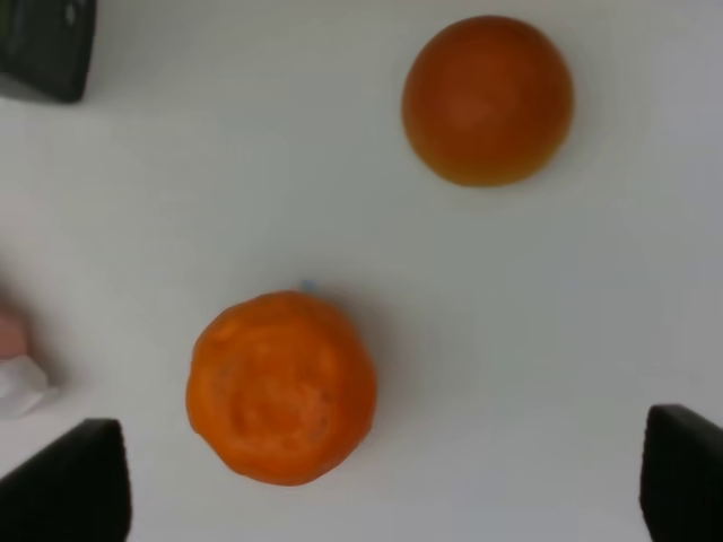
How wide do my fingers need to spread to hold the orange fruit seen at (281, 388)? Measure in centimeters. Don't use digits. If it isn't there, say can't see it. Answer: seven centimetres
